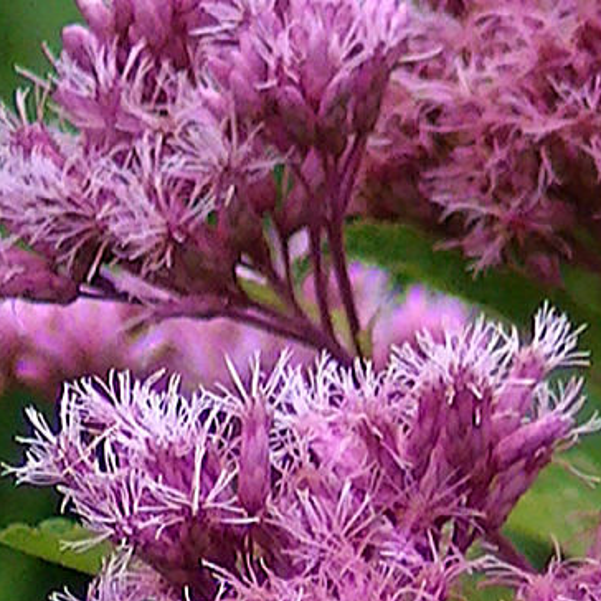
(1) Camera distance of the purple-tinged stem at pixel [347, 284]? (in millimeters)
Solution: 402mm.
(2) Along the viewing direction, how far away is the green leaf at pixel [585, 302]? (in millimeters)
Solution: 424mm.
